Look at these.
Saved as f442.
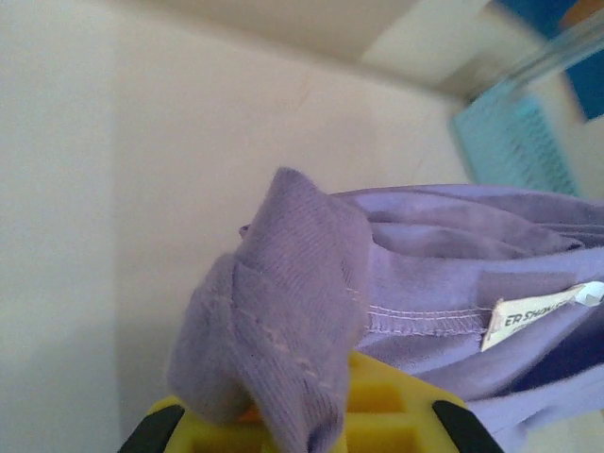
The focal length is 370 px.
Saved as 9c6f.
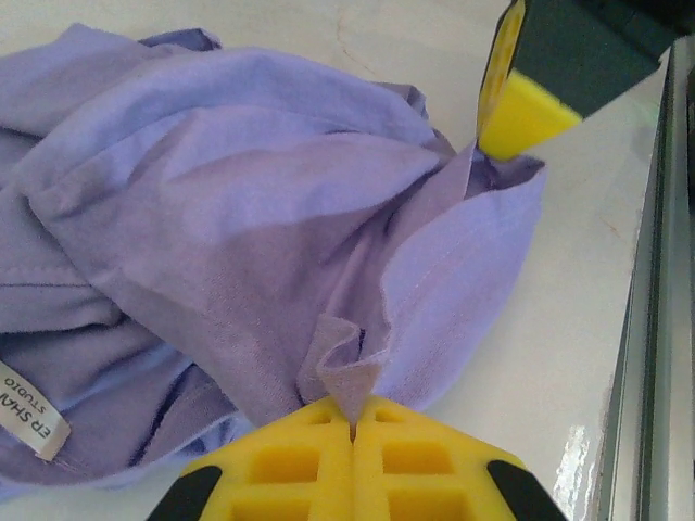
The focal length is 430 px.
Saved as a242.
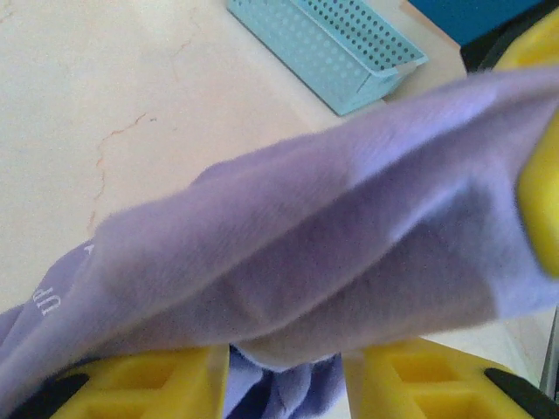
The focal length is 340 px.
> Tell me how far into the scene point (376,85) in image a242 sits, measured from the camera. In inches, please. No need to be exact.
Estimated at 19 inches.
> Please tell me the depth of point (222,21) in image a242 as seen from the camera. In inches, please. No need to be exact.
I'd say 21 inches.
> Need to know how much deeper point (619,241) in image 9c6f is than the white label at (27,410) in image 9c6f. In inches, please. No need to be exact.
By about 4 inches.
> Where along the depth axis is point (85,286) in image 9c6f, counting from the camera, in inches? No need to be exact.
The camera is 5 inches from point (85,286) in image 9c6f.
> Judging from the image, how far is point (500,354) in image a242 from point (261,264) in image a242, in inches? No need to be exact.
Somewhere around 17 inches.
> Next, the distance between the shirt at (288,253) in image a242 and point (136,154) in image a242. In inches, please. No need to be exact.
It's about 12 inches.
